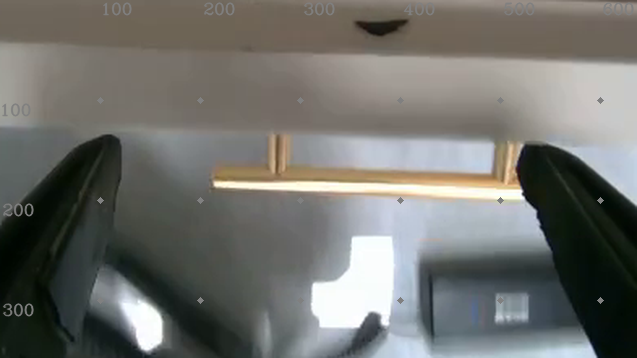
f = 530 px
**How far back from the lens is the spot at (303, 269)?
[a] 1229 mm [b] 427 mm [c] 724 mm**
[c]

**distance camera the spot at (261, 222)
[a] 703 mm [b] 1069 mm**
[a]

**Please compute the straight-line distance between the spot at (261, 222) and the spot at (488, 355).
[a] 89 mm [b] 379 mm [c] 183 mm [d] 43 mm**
[b]

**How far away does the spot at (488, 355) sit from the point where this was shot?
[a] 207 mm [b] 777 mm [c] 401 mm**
[b]

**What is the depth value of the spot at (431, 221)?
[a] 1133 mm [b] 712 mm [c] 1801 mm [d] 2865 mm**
[b]

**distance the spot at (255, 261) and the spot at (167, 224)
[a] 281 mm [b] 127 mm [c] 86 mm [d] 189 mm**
[b]

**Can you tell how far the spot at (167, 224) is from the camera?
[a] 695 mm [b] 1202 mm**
[a]

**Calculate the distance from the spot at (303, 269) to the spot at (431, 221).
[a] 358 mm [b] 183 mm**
[b]

